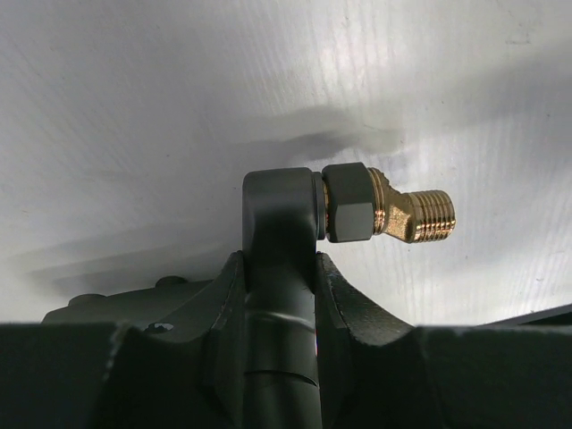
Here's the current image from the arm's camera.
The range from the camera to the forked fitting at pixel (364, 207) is 116 mm.
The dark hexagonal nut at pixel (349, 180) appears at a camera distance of 119 mm.
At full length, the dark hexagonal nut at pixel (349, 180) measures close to 27 mm.
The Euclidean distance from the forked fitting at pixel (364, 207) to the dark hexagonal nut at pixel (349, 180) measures 11 mm.
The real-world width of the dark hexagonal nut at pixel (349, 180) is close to 15 mm.
